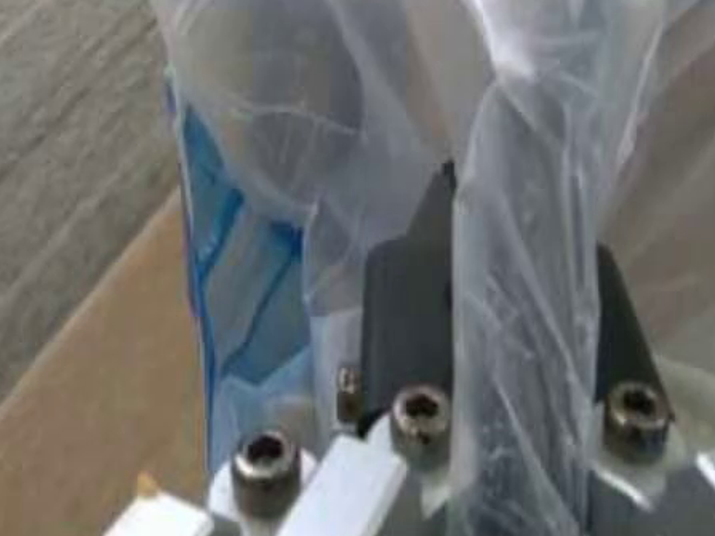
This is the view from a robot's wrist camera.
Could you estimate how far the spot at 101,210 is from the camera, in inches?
21.1

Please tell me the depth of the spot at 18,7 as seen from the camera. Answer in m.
0.593

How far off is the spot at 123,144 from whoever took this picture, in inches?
22.1

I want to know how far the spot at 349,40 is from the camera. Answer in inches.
6.5

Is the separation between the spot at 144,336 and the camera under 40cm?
No.

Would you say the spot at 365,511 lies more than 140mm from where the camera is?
No.

